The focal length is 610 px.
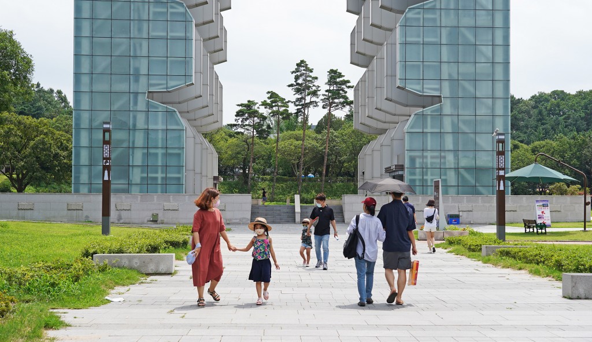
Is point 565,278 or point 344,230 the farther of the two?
point 344,230

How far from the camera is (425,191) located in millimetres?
43094

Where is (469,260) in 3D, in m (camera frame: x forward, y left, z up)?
(17.39, -4.92, -2.53)

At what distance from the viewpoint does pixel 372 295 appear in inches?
424

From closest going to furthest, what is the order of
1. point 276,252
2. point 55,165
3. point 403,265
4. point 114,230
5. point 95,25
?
point 403,265
point 276,252
point 114,230
point 95,25
point 55,165

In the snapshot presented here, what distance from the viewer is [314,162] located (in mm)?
79750

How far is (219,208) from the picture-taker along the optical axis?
130ft

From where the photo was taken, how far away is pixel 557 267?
13383 mm

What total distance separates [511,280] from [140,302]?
7.72m

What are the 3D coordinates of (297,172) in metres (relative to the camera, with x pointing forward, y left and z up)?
(77.00, -0.18, -0.22)

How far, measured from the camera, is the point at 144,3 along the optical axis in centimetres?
4256

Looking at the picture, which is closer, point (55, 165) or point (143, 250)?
point (143, 250)

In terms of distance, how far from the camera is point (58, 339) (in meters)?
6.92

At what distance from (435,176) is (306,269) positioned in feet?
98.0

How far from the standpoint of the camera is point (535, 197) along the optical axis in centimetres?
3966

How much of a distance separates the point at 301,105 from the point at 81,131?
3287cm

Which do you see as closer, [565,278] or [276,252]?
[565,278]

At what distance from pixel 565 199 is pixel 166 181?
26608 millimetres

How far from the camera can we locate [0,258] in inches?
522

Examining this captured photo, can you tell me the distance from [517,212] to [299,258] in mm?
26183

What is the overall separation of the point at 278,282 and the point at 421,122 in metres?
32.7

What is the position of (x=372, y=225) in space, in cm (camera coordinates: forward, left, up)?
(986, -123, -88)

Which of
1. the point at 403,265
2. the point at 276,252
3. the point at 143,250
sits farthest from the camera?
the point at 276,252
